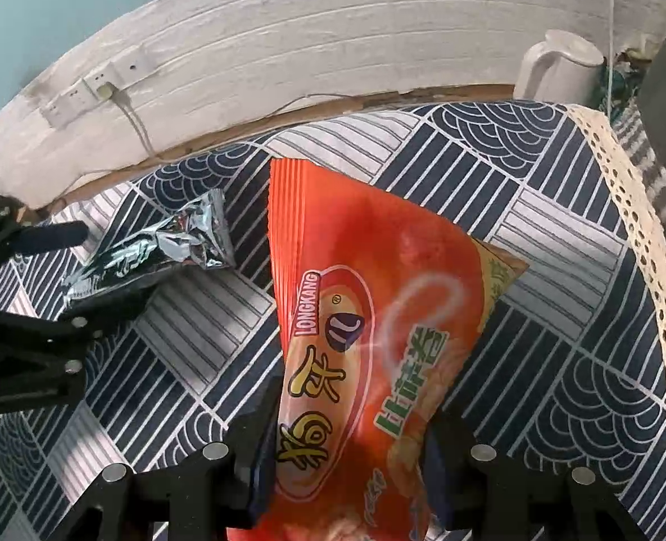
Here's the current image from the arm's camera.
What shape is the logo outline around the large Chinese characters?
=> A tall oval
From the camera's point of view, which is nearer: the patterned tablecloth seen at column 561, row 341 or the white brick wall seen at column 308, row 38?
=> Looks like the patterned tablecloth.
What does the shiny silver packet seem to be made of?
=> It seems to be made of foil or metallic plastic.
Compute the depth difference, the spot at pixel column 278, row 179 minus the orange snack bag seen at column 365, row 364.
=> Around 27 mm, I think.
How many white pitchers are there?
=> There is one white pitcher.
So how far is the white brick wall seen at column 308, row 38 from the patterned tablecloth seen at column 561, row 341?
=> Roughly 674 mm.
